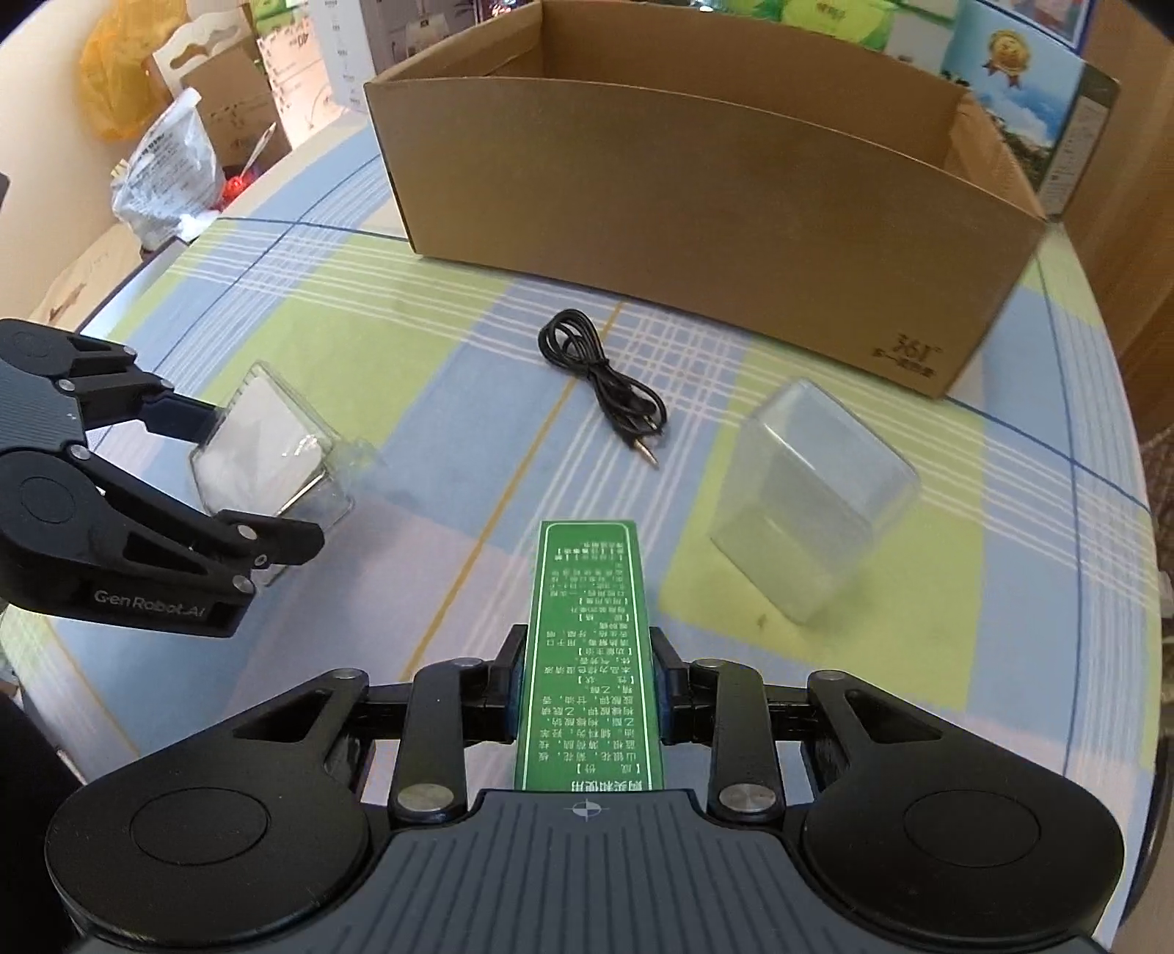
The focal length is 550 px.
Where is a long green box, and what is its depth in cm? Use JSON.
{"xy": [589, 623], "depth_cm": 11.4}
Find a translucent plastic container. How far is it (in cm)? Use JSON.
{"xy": [806, 506], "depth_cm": 15.7}
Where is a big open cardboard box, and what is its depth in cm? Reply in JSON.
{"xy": [698, 220], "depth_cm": 22.9}
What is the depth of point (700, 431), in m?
0.26
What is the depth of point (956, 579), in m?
0.21
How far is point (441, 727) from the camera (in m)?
0.07
